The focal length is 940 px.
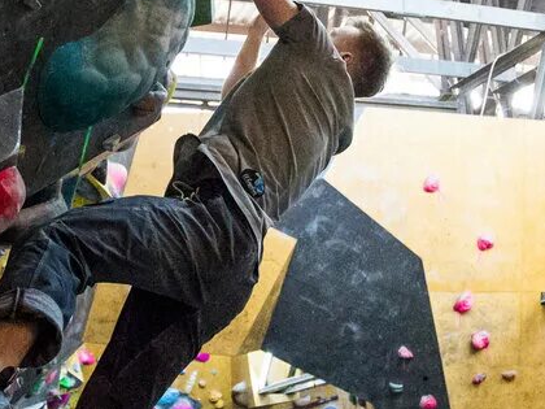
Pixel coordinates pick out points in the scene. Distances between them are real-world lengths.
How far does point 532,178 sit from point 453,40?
68.8 inches

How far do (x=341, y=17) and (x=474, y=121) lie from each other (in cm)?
322

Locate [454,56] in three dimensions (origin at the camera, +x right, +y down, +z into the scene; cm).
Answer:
(123, -102, 671)

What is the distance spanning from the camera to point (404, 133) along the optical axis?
16.8 feet

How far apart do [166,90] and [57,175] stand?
13.7 inches

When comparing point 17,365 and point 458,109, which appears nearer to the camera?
point 17,365

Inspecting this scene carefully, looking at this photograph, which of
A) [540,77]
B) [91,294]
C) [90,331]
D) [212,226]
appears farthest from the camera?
[540,77]

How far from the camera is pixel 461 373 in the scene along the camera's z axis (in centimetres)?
495

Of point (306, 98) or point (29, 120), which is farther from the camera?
point (306, 98)

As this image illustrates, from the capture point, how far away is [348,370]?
4.79m

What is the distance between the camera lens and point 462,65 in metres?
6.41

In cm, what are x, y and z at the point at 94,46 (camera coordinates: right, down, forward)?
(-29, -26, 149)

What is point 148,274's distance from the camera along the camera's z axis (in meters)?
1.72

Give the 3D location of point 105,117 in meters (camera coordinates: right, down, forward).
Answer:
(-0.29, -0.15, 1.61)

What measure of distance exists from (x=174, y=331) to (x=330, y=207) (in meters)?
2.97

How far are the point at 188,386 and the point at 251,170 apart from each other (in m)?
4.83

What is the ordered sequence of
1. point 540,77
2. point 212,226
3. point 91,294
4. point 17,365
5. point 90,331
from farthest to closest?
point 540,77, point 90,331, point 91,294, point 212,226, point 17,365

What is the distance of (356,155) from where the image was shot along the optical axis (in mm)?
4958

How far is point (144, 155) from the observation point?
184 inches

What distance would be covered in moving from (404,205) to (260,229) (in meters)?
3.19

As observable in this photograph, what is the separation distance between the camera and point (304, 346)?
473 centimetres

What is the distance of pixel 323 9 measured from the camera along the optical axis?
788 centimetres

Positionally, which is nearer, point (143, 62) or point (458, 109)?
point (143, 62)
